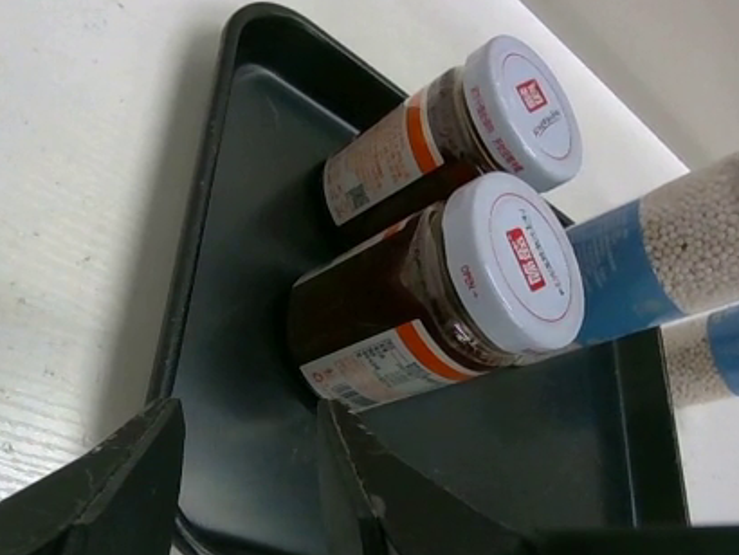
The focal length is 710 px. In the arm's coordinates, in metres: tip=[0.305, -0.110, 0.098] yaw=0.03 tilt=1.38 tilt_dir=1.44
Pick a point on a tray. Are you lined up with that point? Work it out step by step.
Tray: pixel (545, 433)
Where the gripper would land if lowered straight down: (75, 486)
Gap right in the picture ≈ 0.257 m
Gap up in the picture ≈ 0.062 m
Picture right, in the arm's axes = (cos(yaw), sin(yaw)) = (cos(0.03), sin(0.03)) = (1.000, 0.030)
Picture up, in the arm's axes = (-sin(yaw), cos(yaw)) = (-0.030, 1.000)
Move = gap right × picture right + gap up × picture up = 0.257 × (1.000, 0.030) + 0.062 × (-0.030, 1.000) = (0.255, 0.070) m
New position = tip + move = (0.305, -0.110) + (0.255, 0.070) = (0.560, -0.040) m
Distance to move = √(0.255² + 0.070²) = 0.264 m
Lined up (within 0.02 m)? 0.264 ≥ 0.02, so no
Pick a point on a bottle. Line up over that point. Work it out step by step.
Bottle: pixel (465, 289)
Where the gripper would land if lowered straight down: (75, 486)
Gap right in the picture ≈ 0.076 m
Gap up in the picture ≈ 0.053 m
Picture right, in the arm's axes = (cos(yaw), sin(yaw)) = (cos(0.03), sin(0.03)) = (1.000, 0.030)
Picture up, in the arm's axes = (-sin(yaw), cos(yaw)) = (-0.030, 1.000)
Move = gap right × picture right + gap up × picture up = 0.076 × (1.000, 0.030) + 0.053 × (-0.030, 1.000) = (0.074, 0.055) m
New position = tip + move = (0.305, -0.110) + (0.074, 0.055) = (0.379, -0.055) m
Distance to move = √(0.074² + 0.055²) = 0.092 m
Already lined up (within 0.02 m)? 0.092 ≥ 0.02, so no
